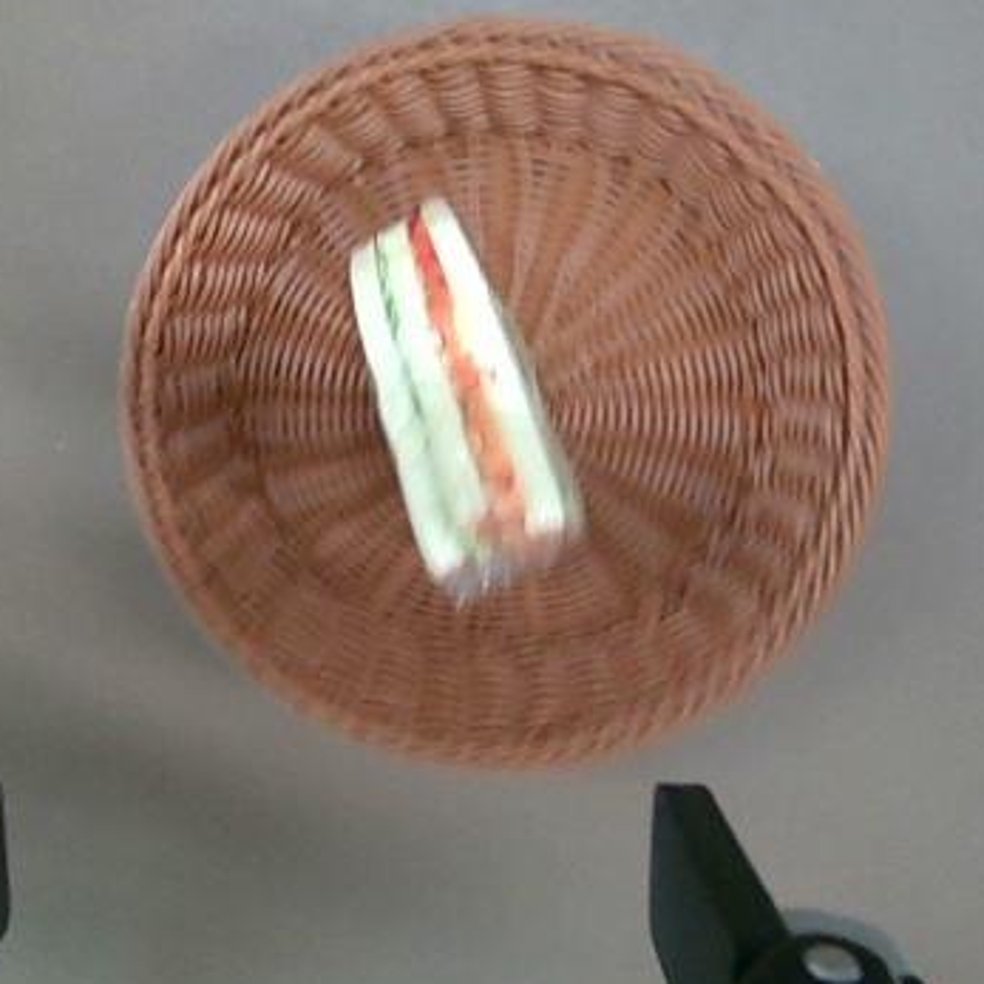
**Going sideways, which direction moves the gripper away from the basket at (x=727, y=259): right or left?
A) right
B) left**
B

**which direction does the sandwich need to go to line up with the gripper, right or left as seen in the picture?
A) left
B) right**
A

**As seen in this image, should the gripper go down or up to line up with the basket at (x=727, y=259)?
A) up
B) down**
A

